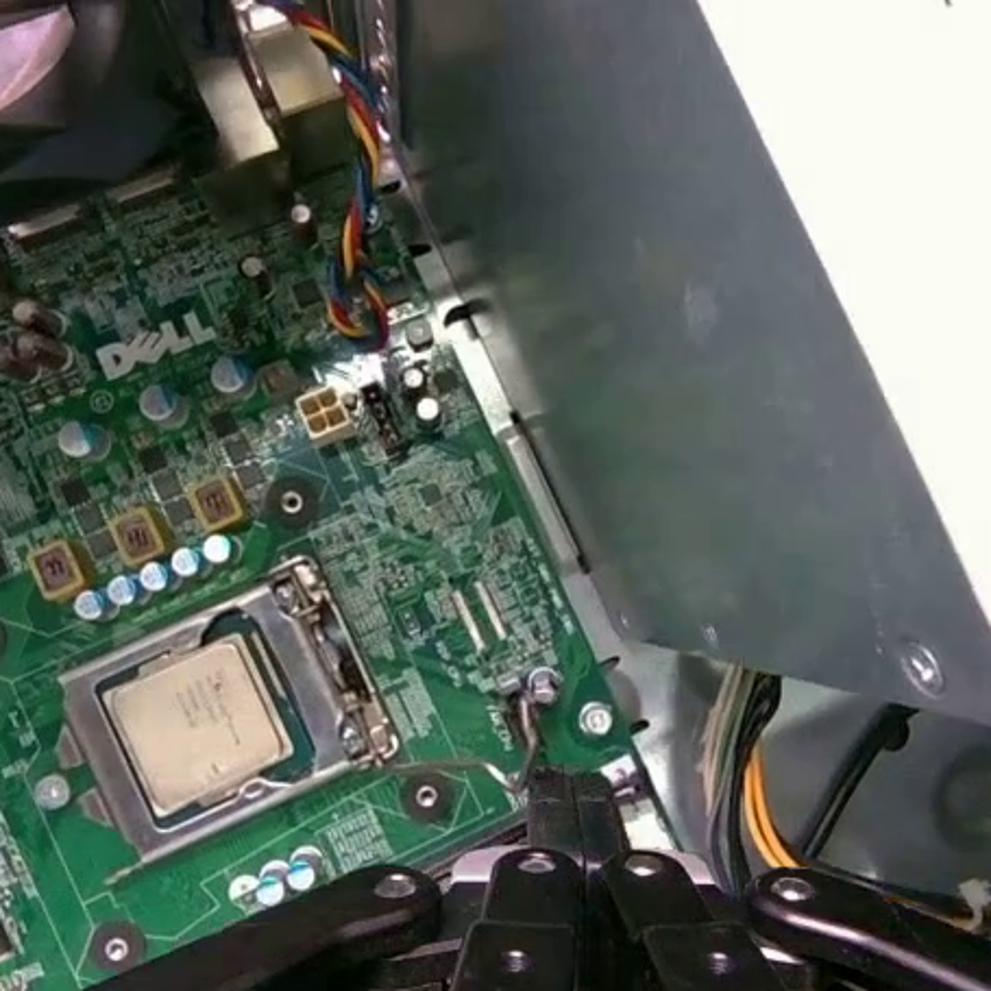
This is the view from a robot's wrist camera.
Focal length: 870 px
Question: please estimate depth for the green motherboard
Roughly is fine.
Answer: Approximately 8 in

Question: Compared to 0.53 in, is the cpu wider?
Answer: Yep

